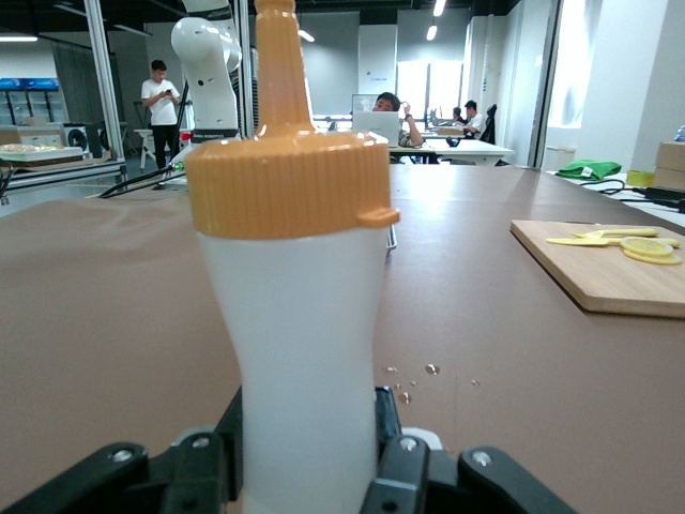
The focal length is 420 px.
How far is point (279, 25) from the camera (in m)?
0.099
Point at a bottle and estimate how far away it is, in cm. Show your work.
Location: (301, 342)
Endpoints: (209, 273), (385, 243)
Apparent span = √((385 − 209)² + (273 − 243)²) = 179 px
Real span ≈ 4.8 cm
Depth = focal length × real span ÷ apparent span = 420 × 4.8 ÷ 179 = 11.3 cm
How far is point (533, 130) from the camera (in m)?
1.569
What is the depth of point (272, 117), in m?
0.102
